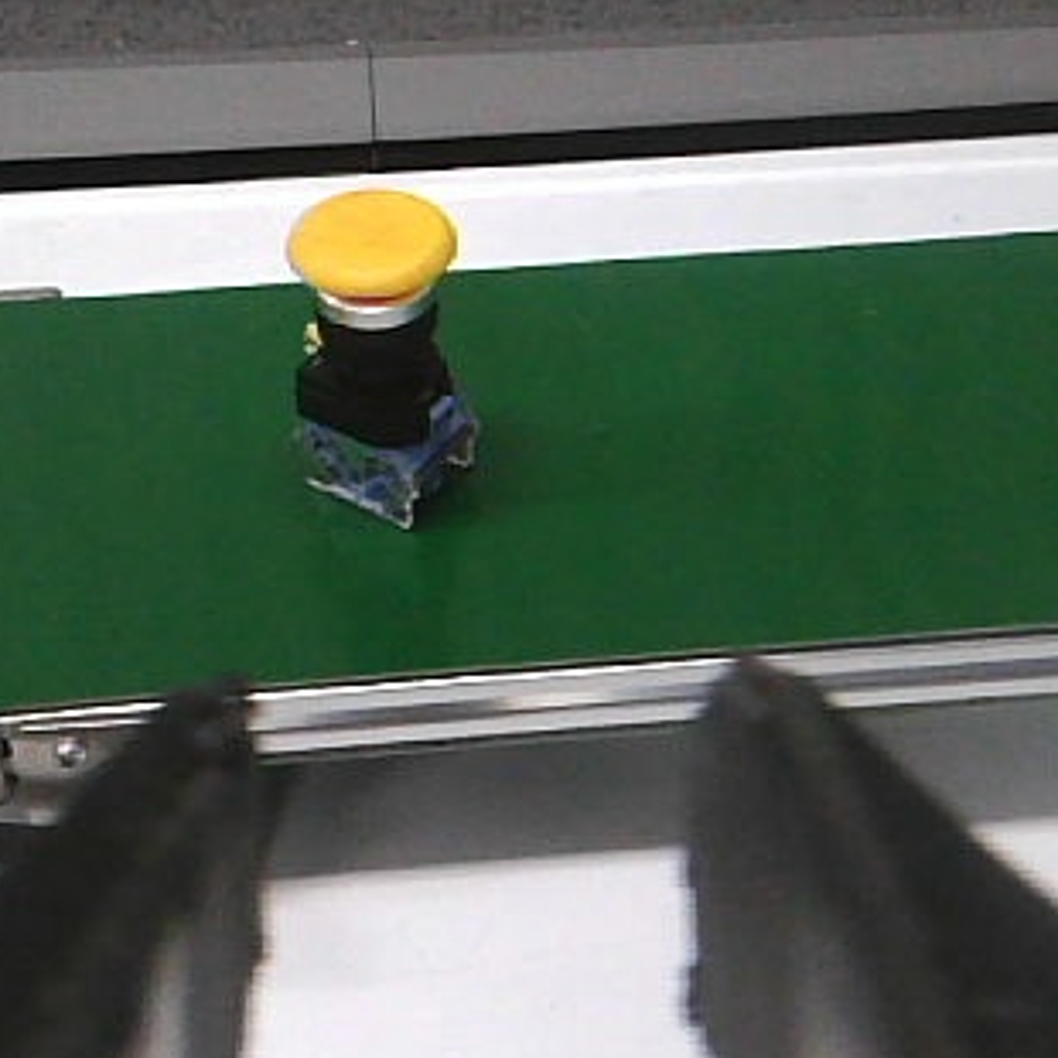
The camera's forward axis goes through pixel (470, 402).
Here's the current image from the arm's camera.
- Estimate the camera-relative 3D coordinates of the yellow button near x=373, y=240. Units: cm. Axes: x right, y down, z forward.
= (-2.2, -3.6, 37.5)
